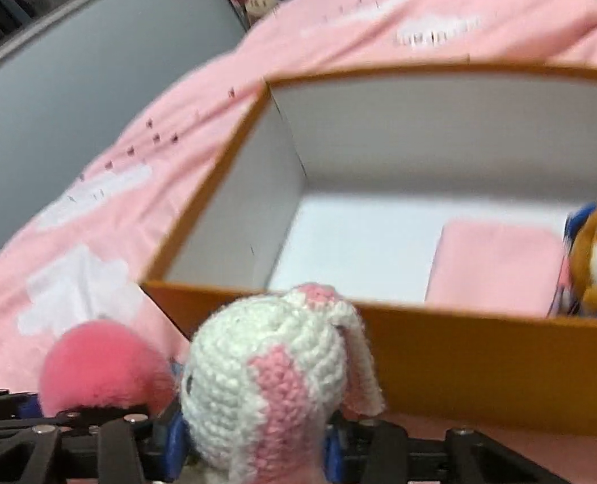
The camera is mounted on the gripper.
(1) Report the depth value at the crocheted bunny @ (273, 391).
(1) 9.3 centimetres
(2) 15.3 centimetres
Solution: 1
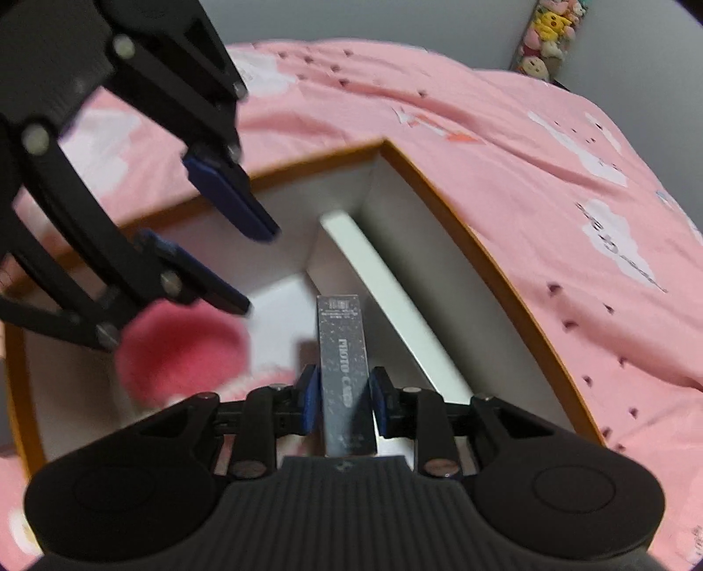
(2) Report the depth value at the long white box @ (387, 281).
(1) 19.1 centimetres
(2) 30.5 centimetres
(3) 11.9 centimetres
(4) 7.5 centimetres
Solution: 1
